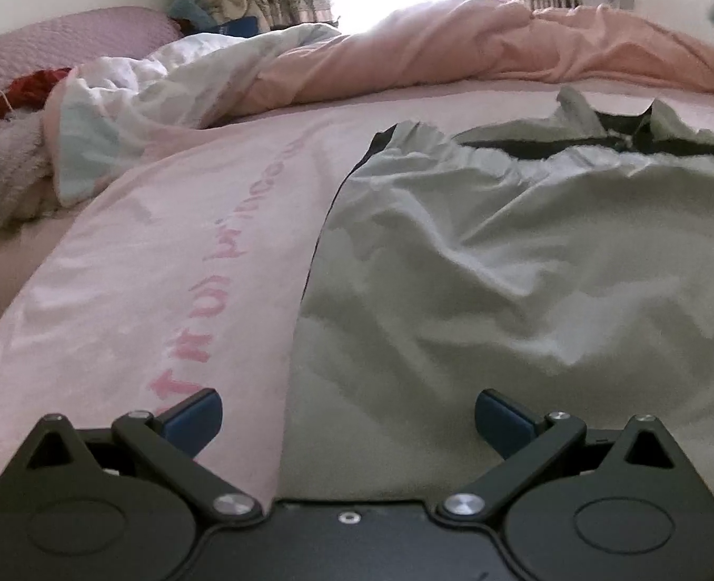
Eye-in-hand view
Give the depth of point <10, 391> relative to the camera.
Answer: Roughly 20.6 cm.
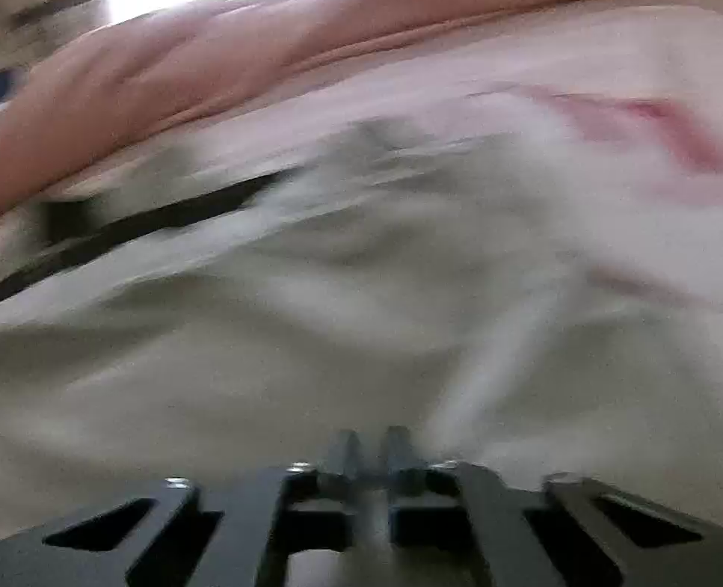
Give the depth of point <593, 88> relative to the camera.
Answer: Roughly 35.9 cm.
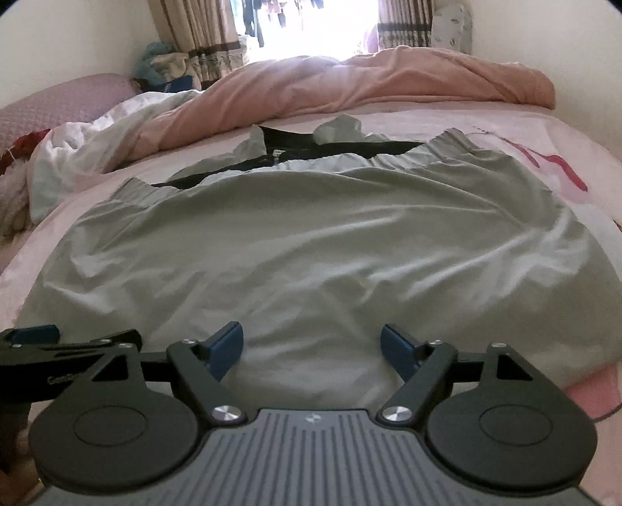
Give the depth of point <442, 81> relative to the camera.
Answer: Roughly 62.2 cm.
